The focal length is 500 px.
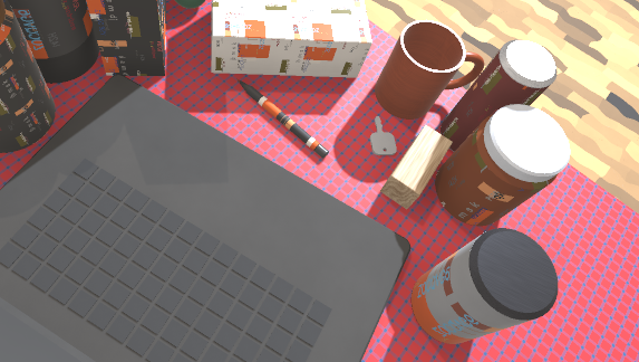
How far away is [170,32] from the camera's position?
0.546 metres

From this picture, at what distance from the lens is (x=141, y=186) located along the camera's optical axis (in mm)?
450

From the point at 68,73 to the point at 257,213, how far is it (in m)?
0.241

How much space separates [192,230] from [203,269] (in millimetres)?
37

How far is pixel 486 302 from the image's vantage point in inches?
14.12

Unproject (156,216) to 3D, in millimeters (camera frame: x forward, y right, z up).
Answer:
(441, -146, -31)

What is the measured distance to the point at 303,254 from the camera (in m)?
0.456

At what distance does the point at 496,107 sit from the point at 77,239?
1.288 ft

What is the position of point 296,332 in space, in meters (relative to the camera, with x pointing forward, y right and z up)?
(0.426, -0.020, -0.126)

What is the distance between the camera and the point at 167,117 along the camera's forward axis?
48.6 cm

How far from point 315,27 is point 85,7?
226mm

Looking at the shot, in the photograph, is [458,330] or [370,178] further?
[370,178]

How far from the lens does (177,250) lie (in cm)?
43.2

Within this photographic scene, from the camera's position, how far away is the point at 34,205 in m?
0.422

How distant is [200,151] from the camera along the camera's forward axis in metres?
0.478
